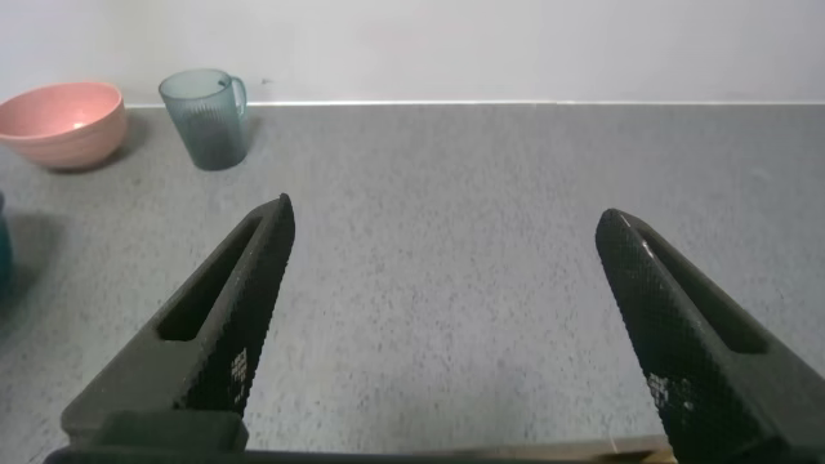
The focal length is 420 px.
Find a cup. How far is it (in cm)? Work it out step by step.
Pixel: (205, 117)
Edge pixels: (191, 69), (238, 163)
Apparent size = √((238 - 191)² + (163 - 69)²) = 105 px
Real size ≈ 13.9 cm
Distance from the camera = focal length · real size / apparent size = 420 · 13.9 / 105 = 55.6 cm
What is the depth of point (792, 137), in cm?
68.1
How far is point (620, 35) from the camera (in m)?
0.664
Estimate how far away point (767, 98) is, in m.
0.757
